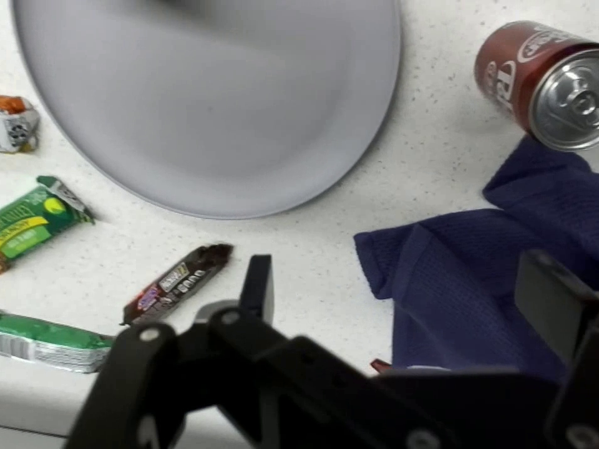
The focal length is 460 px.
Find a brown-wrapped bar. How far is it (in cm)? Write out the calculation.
Location: (178, 283)
Endpoints: (166, 271), (188, 298)
Size in the image = √((188 − 166)² + (298 − 271)²) = 35 px
True size ≈ 3.2 cm
Depth = focal length × true size / size in the image = 460 × 3.2 / 35 = 42.1 cm
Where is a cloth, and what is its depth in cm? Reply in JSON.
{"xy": [462, 293], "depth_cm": 35.1}
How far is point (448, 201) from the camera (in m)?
0.378
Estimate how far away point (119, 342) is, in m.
0.107
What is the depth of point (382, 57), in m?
0.319
